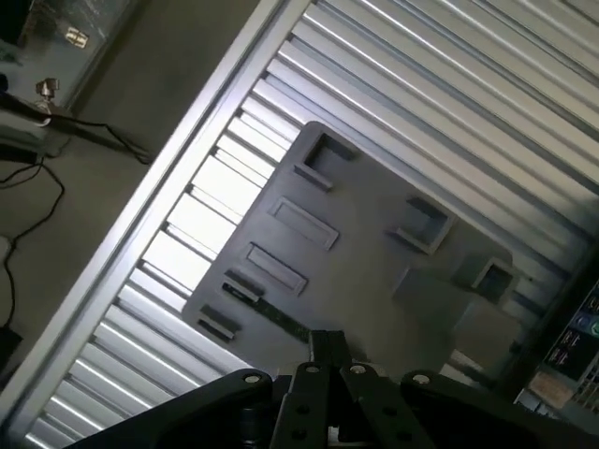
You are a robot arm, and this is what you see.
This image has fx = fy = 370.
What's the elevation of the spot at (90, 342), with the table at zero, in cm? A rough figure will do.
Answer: Approximately 0 cm
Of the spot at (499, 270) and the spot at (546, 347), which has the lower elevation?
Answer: The spot at (546, 347)
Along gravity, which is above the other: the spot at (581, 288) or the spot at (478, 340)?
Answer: The spot at (478, 340)
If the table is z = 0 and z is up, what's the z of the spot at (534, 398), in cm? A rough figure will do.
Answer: Approximately 2 cm
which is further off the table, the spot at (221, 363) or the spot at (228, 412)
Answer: The spot at (228, 412)
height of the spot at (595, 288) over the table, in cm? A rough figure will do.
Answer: Approximately 2 cm
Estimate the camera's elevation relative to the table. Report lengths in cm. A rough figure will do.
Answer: Approximately 32 cm
